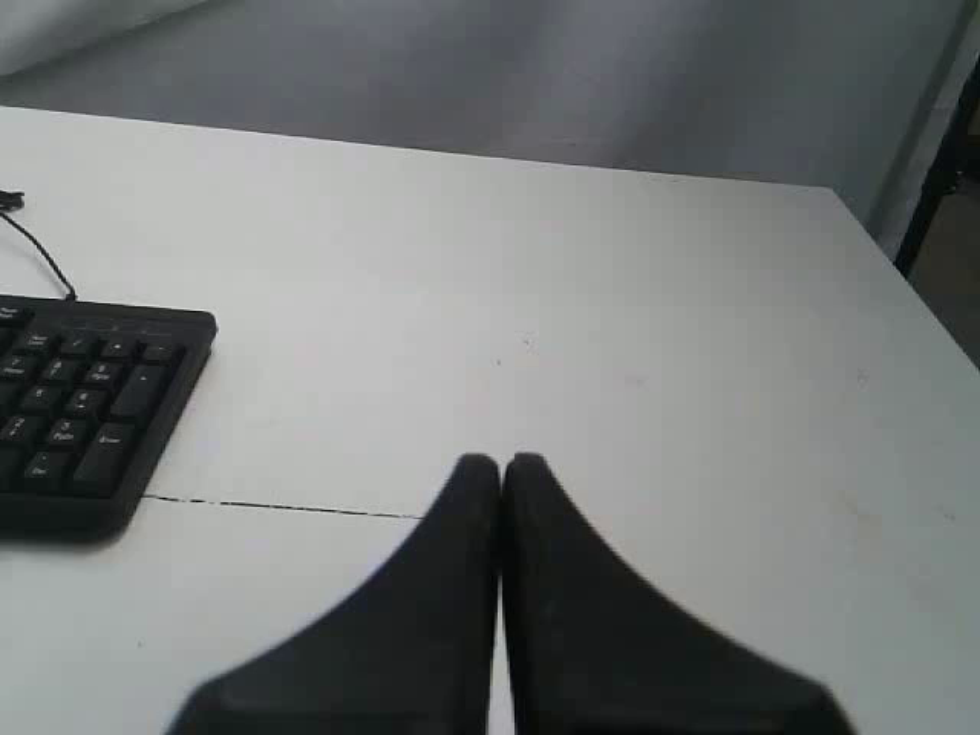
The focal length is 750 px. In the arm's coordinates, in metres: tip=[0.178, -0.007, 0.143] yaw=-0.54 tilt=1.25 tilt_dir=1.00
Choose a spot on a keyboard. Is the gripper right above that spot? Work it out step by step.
Keyboard: at (84, 405)
Where the gripper would land: below the image
Error right in the image ~ -0.165 m
Error up in the image ~ 0.172 m
Image right, in the arm's axes = (cos(yaw), sin(yaw)) = (cos(-0.54), sin(-0.54)) = (0.858, -0.514)
Image up, in the arm's axes = (-sin(yaw), cos(yaw)) = (0.514, 0.858)
Move = error right * image right + error up * image up = -0.165 * (0.858, -0.514) + 0.172 * (0.514, 0.858) = (-0.053, 0.232) m
Goal = tip + move = (0.178, -0.007) + (-0.053, 0.232) = (0.125, 0.225) m
Distance to move = sqrt((-0.053)**2 + 0.232**2) = 0.238 m
Lined up (within 0.02 m)? 0.238 >= 0.02, so no
